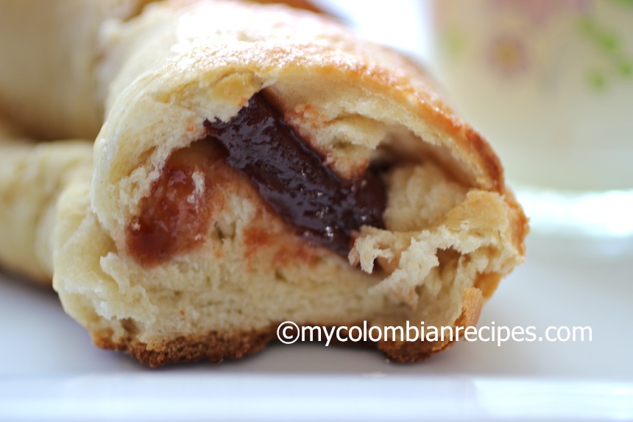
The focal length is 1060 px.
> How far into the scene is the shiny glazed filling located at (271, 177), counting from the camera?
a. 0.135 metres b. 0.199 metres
a. 0.135 metres
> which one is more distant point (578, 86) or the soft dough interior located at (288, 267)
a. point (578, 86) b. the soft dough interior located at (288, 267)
a. point (578, 86)
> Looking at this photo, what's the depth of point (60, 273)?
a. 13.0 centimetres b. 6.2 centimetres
a. 13.0 centimetres
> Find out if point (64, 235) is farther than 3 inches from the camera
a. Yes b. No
a. Yes
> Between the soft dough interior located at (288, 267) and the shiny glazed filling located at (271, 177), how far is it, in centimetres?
1.2 centimetres
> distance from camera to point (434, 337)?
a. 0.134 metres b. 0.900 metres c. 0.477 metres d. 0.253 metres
a. 0.134 metres
